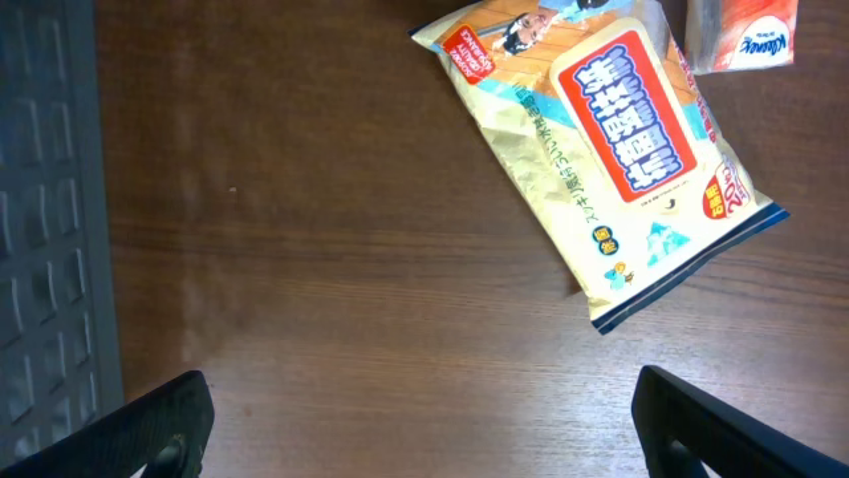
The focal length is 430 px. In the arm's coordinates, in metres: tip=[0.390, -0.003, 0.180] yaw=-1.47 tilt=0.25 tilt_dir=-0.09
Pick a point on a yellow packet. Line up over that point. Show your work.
Yellow packet: at (567, 68)
Spot straight below the gripper: (411, 231)
Offset right in the picture ≈ 0.084 m
Offset up in the picture ≈ 0.095 m
Picture right, in the arm's axes = (cos(yaw), sin(yaw)) = (cos(-1.47), sin(-1.47)) = (0.101, -0.995)
Picture up, in the arm's axes = (-sin(yaw), cos(yaw)) = (0.995, 0.101)
Move = offset right × picture right + offset up × picture up = 0.084 × (0.101, -0.995) + 0.095 × (0.995, 0.101) = (0.103, -0.074) m
Target = tip + move = (0.390, -0.003) + (0.103, -0.074) = (0.493, -0.077) m
Distance to move = √(0.103² + (-0.074)²) = 0.127 m
Lined up to begin with (within 0.02 m)? 0.127 ≥ 0.02, so no
